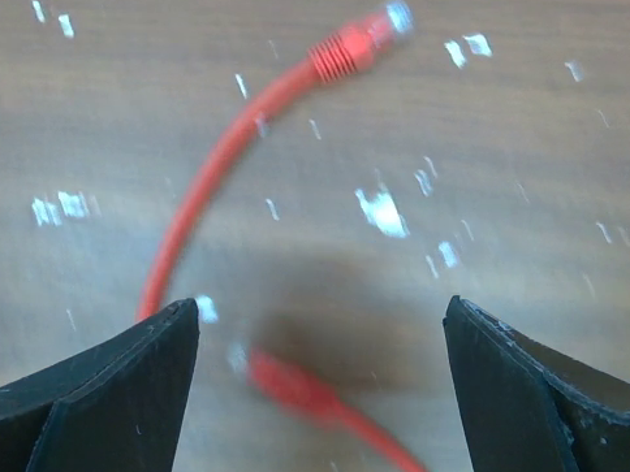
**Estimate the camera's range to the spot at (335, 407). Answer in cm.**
About 19.4 centimetres.

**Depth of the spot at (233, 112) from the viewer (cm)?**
About 20.7 centimetres.

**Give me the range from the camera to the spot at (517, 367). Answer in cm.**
About 9.6 centimetres.

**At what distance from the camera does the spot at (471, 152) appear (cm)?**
About 20.3 centimetres.

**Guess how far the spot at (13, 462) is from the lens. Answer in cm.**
About 6.2 centimetres.

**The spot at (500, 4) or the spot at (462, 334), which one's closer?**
The spot at (462, 334).

